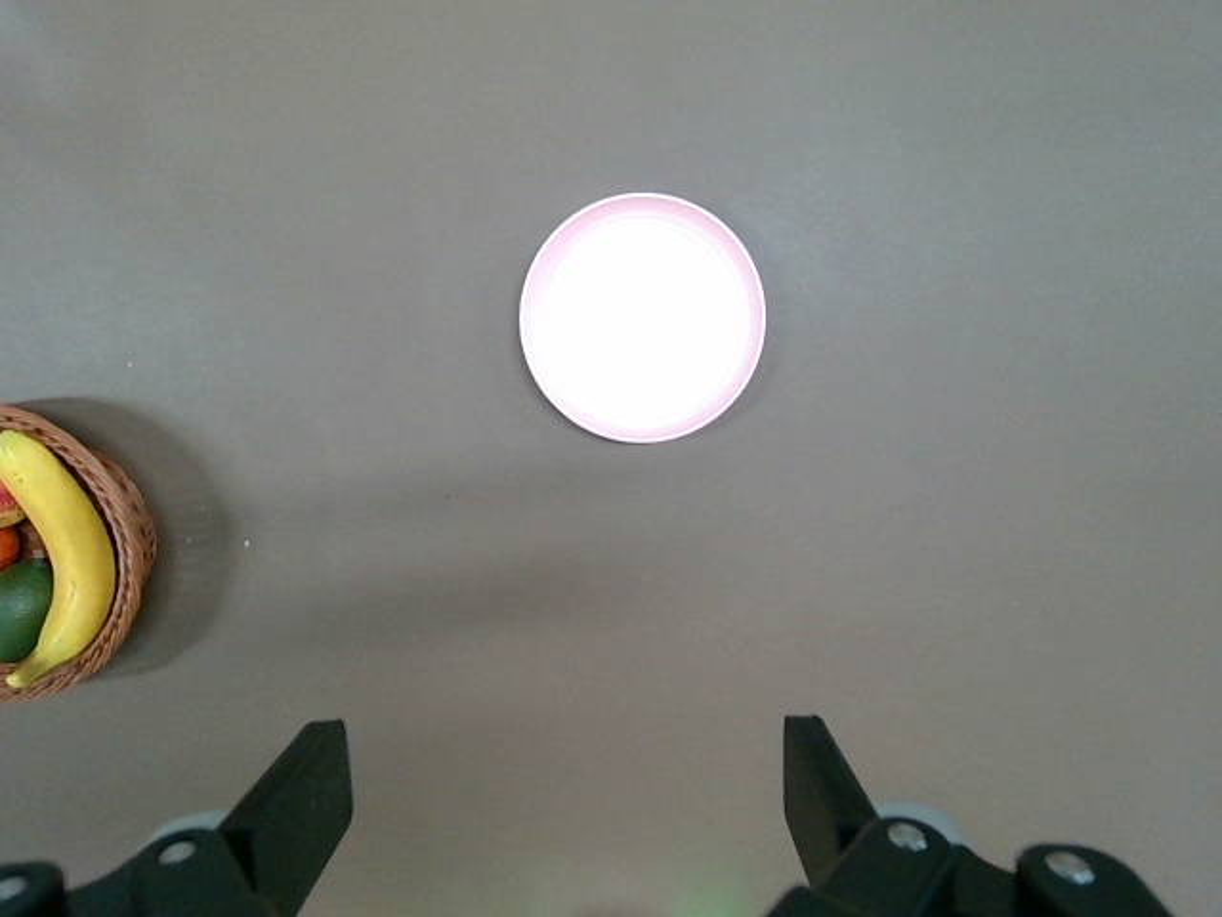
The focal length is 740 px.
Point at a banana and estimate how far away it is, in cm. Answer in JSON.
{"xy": [69, 526], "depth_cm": 56.8}
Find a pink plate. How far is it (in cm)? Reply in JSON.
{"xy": [642, 295], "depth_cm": 59.8}
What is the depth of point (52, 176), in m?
0.601
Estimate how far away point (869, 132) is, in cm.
58.8
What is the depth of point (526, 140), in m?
0.592
